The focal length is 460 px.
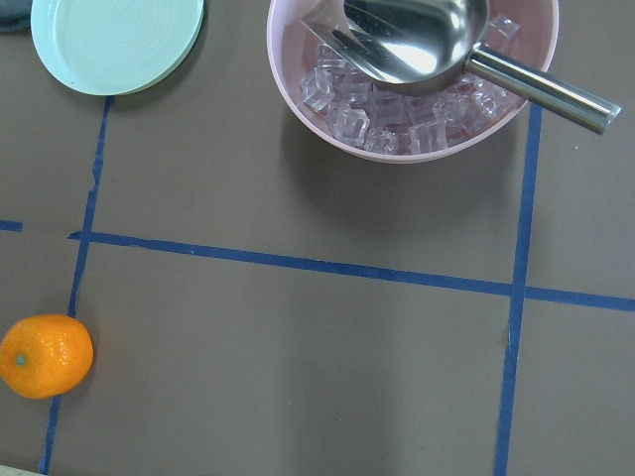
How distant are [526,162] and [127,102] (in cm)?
37.9

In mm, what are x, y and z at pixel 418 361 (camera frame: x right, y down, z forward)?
(84, 105, 386)

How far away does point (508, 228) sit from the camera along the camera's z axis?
38.4 centimetres

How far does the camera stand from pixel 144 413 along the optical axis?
0.422 m

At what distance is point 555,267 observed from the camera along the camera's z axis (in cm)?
37.6

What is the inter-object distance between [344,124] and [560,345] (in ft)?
0.814

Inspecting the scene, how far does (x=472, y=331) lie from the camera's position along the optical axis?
1.251ft

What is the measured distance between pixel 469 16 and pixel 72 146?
1.266ft

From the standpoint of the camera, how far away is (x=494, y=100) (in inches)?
13.34

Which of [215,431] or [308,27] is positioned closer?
[308,27]

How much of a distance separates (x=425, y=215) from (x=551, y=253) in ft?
0.348

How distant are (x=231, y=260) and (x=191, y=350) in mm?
90

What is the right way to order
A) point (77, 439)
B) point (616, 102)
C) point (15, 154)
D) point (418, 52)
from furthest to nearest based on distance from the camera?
point (15, 154) > point (77, 439) > point (616, 102) > point (418, 52)

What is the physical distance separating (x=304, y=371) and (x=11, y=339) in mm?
253

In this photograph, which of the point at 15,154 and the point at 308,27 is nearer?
the point at 308,27

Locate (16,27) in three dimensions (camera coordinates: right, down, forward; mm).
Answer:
(-321, -223, 484)

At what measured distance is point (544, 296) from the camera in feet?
1.230

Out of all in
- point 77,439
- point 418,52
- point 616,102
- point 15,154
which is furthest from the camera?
point 15,154

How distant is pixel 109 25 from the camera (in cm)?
46.5

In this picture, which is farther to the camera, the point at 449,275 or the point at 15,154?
the point at 15,154

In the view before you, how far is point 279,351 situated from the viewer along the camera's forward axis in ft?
1.334

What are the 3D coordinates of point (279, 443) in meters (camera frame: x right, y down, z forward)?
(-0.034, 0.180, 0.399)

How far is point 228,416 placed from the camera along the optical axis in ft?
1.340
